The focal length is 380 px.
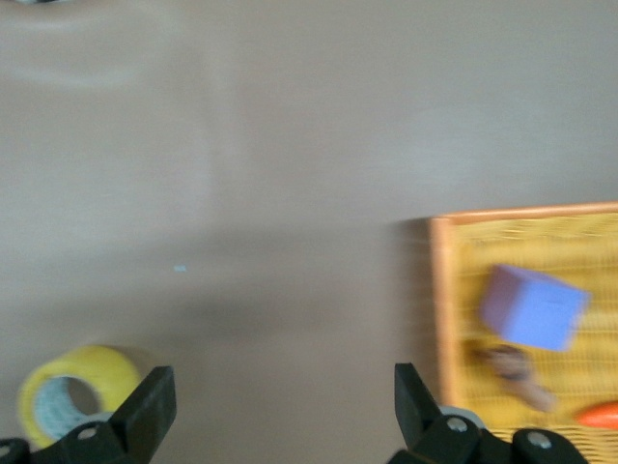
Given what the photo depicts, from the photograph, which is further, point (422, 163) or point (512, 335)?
point (422, 163)

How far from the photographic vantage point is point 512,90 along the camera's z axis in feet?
1.296

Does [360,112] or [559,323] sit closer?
[559,323]

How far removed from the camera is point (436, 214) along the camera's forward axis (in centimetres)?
40.7

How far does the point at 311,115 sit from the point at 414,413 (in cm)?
34.7

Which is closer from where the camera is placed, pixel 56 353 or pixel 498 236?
pixel 498 236

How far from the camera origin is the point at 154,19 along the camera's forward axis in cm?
41.3

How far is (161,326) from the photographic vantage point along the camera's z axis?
1.433 ft

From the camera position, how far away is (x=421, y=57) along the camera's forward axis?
1.308 ft

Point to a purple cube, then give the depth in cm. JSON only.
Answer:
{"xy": [534, 307], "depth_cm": 34.0}

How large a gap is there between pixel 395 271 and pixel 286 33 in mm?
287

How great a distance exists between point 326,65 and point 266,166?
12.8 cm

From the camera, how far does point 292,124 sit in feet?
1.352

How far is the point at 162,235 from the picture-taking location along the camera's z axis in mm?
430

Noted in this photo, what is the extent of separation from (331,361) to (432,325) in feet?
0.393

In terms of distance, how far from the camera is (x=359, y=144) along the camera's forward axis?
16.09 inches

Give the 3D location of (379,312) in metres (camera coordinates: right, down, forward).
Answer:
(0.077, 0.088, 0.418)

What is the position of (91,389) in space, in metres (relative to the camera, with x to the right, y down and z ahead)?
(-0.259, 0.183, 0.435)
